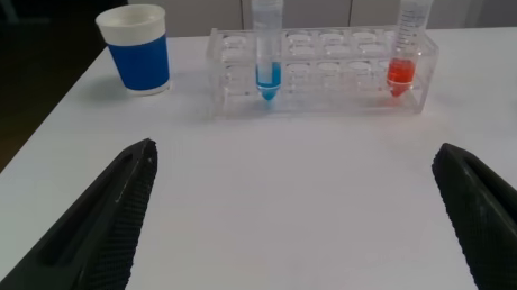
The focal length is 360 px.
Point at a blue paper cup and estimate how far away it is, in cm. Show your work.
Location: (146, 42)
Endpoints: (129, 5), (136, 94)
Span in the image = √((136 − 129)² + (94 − 5)²) = 89 px
Real span ≈ 10.9 cm
Depth = focal length × real span ÷ span in the image = 360 × 10.9 ÷ 89 = 44.1 cm
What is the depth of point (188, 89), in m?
0.470
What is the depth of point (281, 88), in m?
0.407
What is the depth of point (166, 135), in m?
0.394
